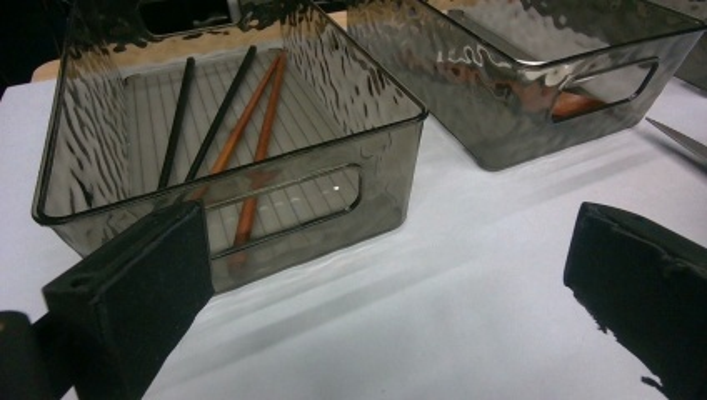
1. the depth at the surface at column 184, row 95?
30.3 centimeters.
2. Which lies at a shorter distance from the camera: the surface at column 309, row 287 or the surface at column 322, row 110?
The surface at column 309, row 287.
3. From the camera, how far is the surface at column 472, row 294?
18.6 centimeters.
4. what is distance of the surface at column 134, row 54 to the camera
32.2 centimeters.
